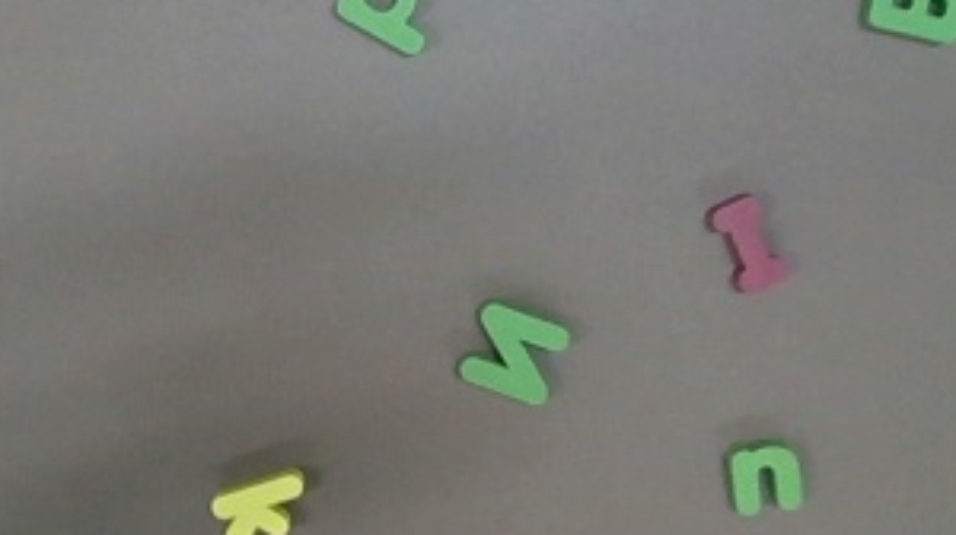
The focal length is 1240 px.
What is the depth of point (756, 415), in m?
0.43
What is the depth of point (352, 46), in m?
0.42
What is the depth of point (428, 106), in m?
0.42
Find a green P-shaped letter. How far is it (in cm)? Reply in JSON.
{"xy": [387, 20], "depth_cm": 41.7}
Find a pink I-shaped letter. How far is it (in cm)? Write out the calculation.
Location: (734, 218)
Edges: (729, 203), (767, 287)
Apparent size = √((767 − 729)² + (287 − 203)²) = 92 px
Real size ≈ 3.2 cm
Depth = focal length × real size ÷ apparent size = 1240 × 3.2 ÷ 92 = 43.1 cm
